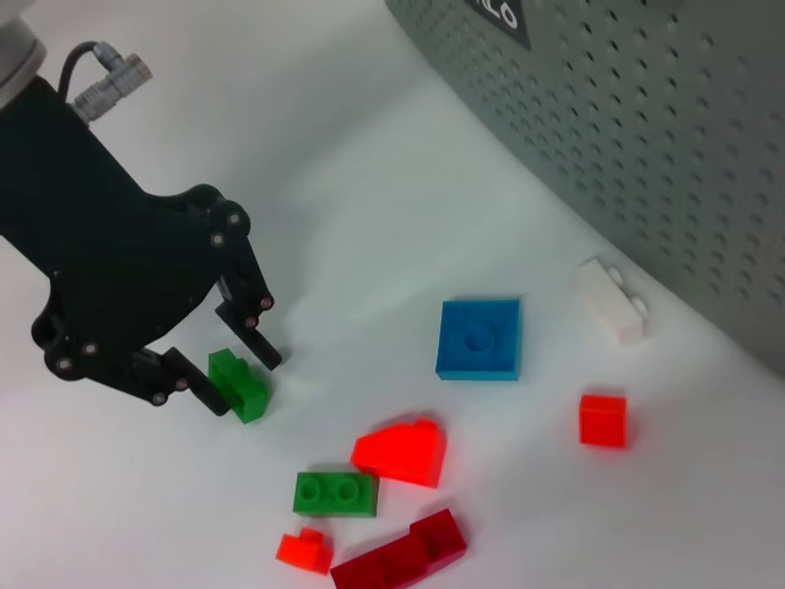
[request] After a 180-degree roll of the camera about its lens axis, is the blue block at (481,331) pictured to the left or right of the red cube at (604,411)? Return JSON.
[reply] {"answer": "right"}
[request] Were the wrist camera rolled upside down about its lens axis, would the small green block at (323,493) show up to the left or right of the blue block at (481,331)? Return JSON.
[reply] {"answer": "right"}
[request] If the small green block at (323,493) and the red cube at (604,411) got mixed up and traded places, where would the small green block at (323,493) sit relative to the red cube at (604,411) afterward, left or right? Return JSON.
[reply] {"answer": "right"}
